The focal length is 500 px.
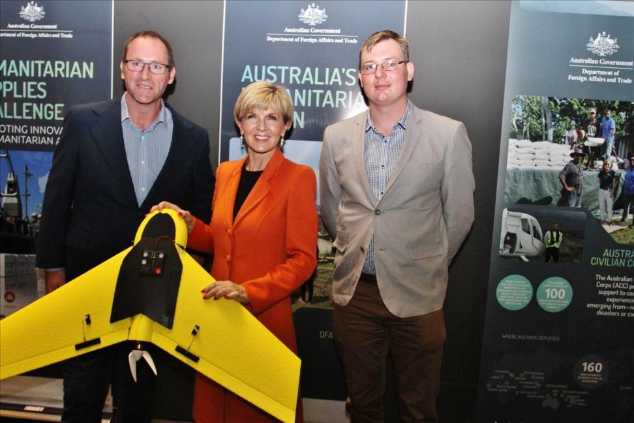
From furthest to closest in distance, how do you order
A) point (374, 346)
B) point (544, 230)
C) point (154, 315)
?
1. point (544, 230)
2. point (374, 346)
3. point (154, 315)

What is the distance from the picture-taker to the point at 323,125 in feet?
10.2

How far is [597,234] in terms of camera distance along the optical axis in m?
2.89

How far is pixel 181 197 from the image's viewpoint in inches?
96.2

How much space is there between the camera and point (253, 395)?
6.00ft

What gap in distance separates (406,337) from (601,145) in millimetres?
1609

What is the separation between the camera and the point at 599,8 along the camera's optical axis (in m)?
2.75

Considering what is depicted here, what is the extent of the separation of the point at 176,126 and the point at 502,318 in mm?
2112

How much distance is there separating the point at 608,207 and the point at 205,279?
2327mm

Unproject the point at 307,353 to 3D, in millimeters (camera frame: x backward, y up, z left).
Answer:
(-3234, -911, 61)

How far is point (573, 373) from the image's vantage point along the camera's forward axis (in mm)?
2939

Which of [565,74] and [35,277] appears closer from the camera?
[565,74]

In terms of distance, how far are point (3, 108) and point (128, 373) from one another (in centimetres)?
205

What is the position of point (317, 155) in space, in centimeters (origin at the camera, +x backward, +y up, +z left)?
(-314, 35, -1)

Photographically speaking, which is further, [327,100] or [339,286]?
[327,100]

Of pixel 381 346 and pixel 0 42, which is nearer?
pixel 381 346

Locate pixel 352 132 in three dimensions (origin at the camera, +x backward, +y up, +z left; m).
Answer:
(-2.38, 0.37, -0.17)

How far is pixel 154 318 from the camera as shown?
177cm

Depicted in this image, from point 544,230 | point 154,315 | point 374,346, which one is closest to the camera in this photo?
point 154,315

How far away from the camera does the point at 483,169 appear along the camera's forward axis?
10.1 feet

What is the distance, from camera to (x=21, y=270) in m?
3.35

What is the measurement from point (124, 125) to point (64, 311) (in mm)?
971

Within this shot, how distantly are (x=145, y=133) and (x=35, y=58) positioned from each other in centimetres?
144
